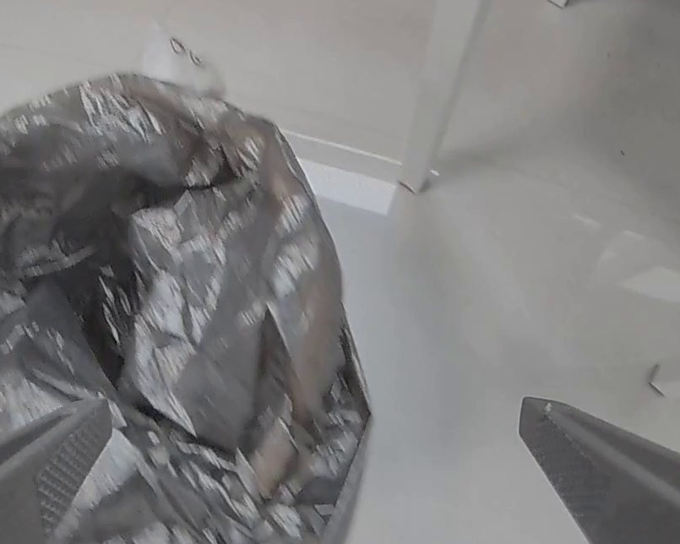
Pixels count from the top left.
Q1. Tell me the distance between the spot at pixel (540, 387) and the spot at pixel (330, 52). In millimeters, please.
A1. Estimated: 436 millimeters.

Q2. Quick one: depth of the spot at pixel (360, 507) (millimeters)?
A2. The camera is 386 millimeters from the spot at pixel (360, 507).

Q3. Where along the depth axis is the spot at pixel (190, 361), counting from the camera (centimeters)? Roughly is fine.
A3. 16 centimeters.

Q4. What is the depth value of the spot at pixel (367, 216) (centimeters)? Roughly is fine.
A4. Estimated at 44 centimeters.

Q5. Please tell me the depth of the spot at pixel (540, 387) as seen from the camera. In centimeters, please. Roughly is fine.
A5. Roughly 41 centimeters.

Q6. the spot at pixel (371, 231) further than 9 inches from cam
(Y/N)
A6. Y

